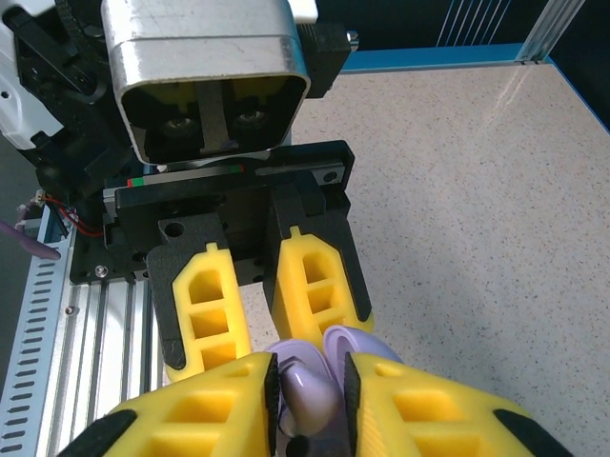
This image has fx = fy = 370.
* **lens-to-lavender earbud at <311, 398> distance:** 93 millimetres
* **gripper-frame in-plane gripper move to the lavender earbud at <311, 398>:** 0 millimetres left, then 7 millimetres down
